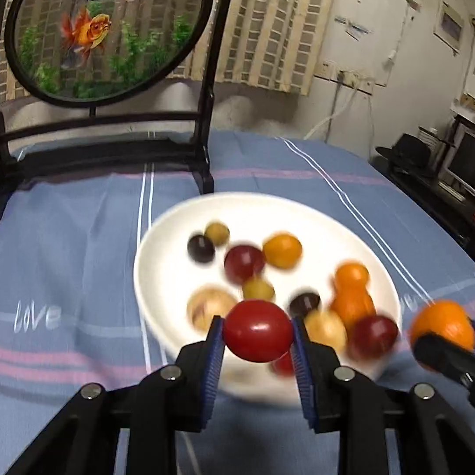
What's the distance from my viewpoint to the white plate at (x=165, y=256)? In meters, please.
0.244 m
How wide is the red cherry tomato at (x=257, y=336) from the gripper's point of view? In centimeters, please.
2.9 cm
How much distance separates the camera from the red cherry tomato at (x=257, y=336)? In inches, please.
4.1 in
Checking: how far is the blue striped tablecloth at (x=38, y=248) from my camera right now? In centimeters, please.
22.7 cm
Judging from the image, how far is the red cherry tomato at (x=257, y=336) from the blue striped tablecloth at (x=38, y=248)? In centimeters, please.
27.6 cm
